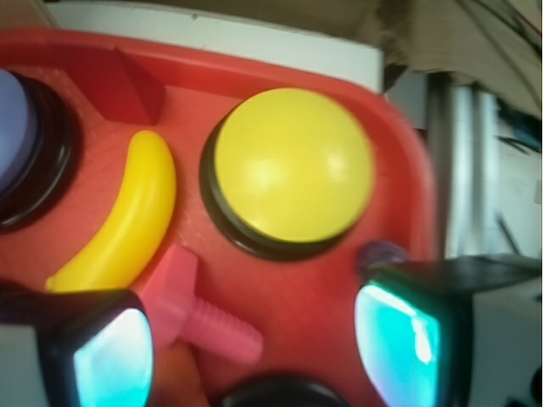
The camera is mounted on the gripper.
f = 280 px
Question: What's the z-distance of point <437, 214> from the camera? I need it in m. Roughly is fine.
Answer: approx. 0.15 m

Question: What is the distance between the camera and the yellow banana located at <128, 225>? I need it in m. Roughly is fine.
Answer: approx. 0.12 m

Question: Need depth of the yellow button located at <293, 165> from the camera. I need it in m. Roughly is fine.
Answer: approx. 0.12 m

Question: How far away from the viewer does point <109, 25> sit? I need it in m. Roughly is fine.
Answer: approx. 0.16 m

